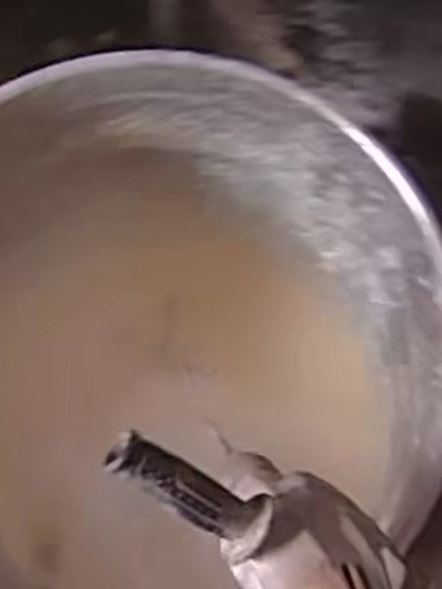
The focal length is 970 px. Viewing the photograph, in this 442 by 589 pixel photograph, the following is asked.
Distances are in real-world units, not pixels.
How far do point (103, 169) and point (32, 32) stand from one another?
1.136 feet

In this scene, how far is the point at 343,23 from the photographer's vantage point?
4.844 feet

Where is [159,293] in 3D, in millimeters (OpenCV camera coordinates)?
(-77, 0, 1197)

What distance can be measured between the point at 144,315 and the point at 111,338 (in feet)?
0.17

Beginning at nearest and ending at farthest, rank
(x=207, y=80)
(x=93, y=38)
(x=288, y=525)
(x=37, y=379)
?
(x=288, y=525)
(x=207, y=80)
(x=37, y=379)
(x=93, y=38)

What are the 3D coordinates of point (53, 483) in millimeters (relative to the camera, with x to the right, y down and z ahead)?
(-200, 227, 1130)

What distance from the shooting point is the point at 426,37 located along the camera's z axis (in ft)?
4.80

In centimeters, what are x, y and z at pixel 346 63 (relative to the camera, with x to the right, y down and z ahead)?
(18.5, -34.0, 150.1)

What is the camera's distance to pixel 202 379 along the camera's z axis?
118.5 cm

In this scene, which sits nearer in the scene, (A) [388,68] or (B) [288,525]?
(B) [288,525]

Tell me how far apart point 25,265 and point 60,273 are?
4.4 centimetres

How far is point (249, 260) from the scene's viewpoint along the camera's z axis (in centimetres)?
116.9

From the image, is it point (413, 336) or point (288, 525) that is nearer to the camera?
point (288, 525)

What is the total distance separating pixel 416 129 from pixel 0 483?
722 millimetres

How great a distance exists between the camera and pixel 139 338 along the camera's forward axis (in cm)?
119.1

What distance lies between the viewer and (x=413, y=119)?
53.02 inches

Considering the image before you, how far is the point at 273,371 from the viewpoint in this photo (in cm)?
114.8

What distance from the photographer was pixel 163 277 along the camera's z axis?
3.929 feet

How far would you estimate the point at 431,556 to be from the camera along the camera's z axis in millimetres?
1213

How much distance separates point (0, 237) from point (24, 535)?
0.35 meters

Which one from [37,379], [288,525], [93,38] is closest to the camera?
[288,525]

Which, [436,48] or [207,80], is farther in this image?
[436,48]

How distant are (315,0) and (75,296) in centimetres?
60.8
